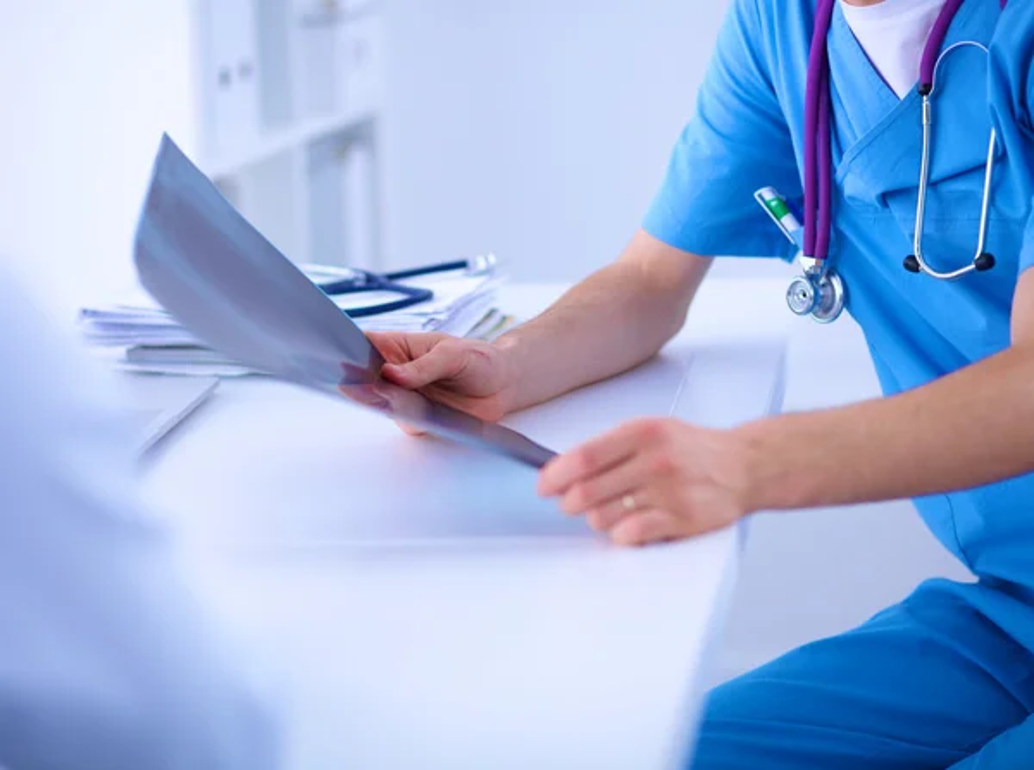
[request] Checking: how far is the black stethoscope on desk located at (392, 283) from my camera right now? Measure in metres. Return JSON.
[reply] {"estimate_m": 2.82}
[request] camera to pixel (764, 586) longer than camera to the stack of paper located at (186, 355)? Return JSON.
[reply] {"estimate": true}
[request] how far away is pixel (74, 393) from the camera in this shot
Measure in metres. Return JSON.
[reply] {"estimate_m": 1.65}
[request] Can you tell how far pixel (130, 510) is from the camera? Measure in metres. Return JSON.
[reply] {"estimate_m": 1.67}
[request] What's the camera depth reading for pixel (928, 207)? Measure in metres. Return JSON.
[reply] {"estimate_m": 2.45}
